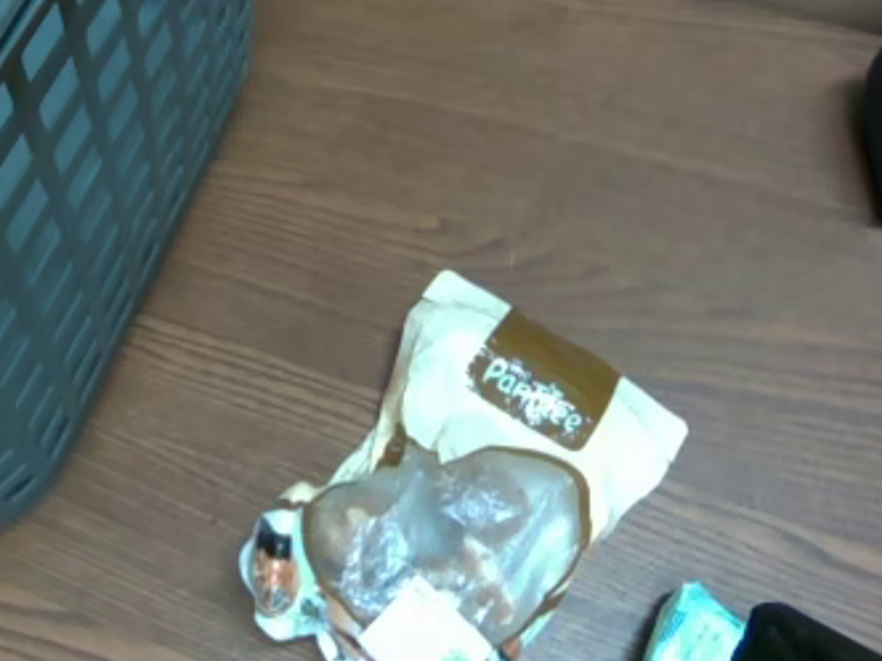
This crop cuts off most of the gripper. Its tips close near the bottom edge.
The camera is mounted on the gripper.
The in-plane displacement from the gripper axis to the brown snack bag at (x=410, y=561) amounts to 42 millimetres right and 189 millimetres down.
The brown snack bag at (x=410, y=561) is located 304 millimetres from the end effector's fingertips.
